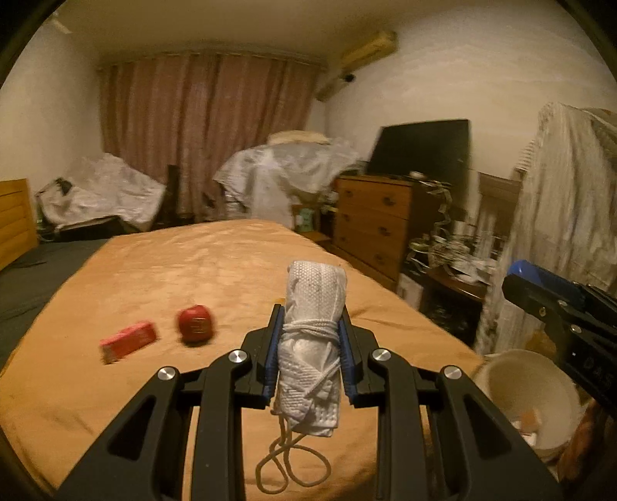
**Question:** Need to know if point 153,221 is further from the camera than point 439,113. True or false?
**Answer:** true

**Question:** Which of point 324,91 and point 368,110 is at the front, depth-wise?
**Answer:** Point 368,110.

**Question:** What is the depth value of point 415,107?
**Answer:** Maybe 4.8 feet.

**Question:** Does point 138,170 fall at a range of less than 11 feet from the camera? True or false?
**Answer:** true

